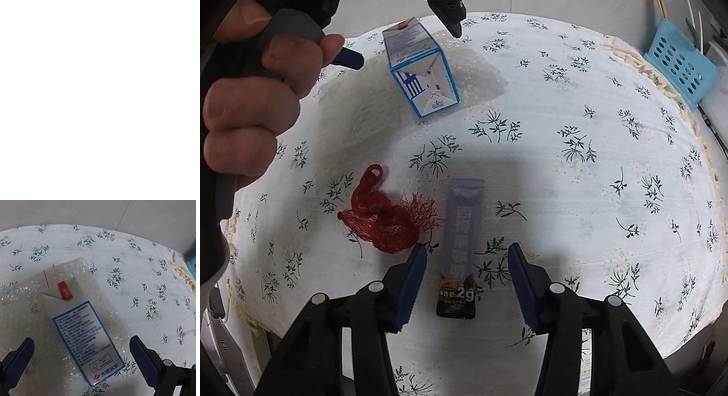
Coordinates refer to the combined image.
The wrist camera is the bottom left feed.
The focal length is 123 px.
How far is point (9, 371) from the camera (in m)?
0.06
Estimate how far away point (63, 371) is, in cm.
15.8
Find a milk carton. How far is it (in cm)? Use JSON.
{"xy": [83, 334], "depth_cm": 11.1}
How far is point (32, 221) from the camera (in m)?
0.22
